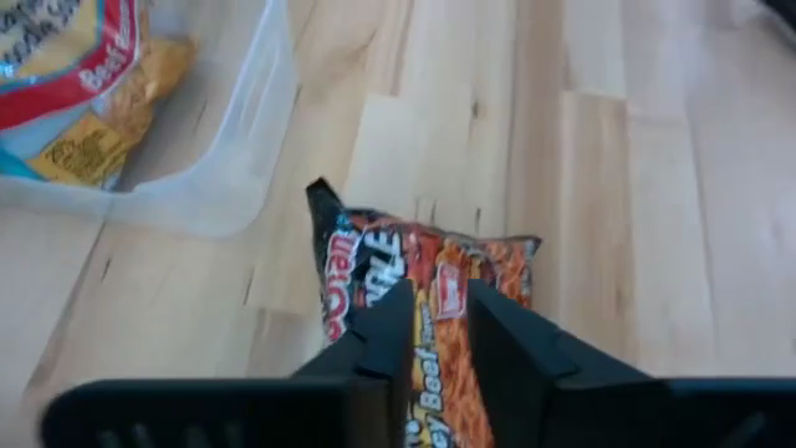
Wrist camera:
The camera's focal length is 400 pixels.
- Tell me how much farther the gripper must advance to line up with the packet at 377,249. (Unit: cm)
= 6.2
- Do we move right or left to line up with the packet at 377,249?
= left
